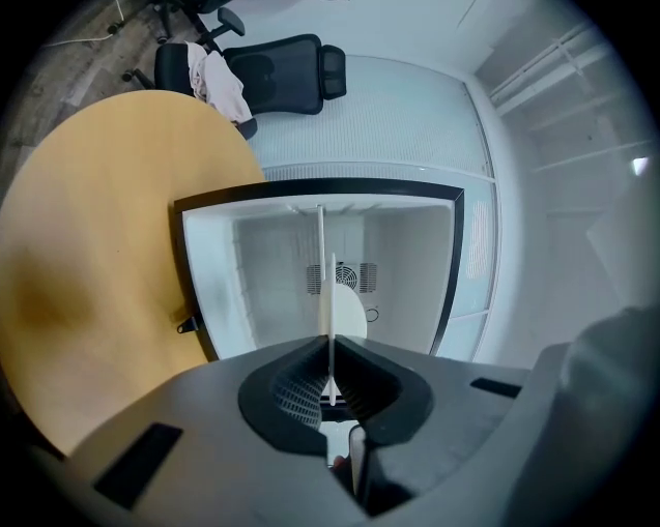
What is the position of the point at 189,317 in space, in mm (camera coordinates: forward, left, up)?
(212, 247, -95)

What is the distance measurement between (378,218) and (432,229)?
167 millimetres

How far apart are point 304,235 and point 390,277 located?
0.253m

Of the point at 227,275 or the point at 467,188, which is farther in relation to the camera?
the point at 467,188

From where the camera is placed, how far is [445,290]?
20.9cm

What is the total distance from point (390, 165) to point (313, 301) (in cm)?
87.4

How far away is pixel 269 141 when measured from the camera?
0.769 metres

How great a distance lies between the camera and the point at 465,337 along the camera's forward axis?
3.197 ft

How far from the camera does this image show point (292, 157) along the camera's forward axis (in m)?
0.788

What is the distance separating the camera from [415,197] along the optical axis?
17.6cm

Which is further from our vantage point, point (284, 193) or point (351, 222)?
point (351, 222)

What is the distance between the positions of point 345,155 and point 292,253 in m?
0.736

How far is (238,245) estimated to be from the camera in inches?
12.96

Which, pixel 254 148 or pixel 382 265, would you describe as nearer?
pixel 382 265

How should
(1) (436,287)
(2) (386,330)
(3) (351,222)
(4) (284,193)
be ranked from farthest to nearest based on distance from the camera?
(2) (386,330), (3) (351,222), (1) (436,287), (4) (284,193)

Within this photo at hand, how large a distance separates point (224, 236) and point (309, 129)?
893 millimetres

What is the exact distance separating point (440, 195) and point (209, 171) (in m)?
0.436

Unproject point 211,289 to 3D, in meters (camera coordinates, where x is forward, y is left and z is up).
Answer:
(0.238, 0.210, -0.047)

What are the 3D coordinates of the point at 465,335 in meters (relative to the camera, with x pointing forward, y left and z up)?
(0.973, -1.104, -0.595)

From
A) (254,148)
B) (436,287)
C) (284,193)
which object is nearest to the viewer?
(284,193)

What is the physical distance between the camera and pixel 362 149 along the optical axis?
2.561ft

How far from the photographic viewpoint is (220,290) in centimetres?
26.1

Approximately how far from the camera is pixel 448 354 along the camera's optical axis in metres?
0.991
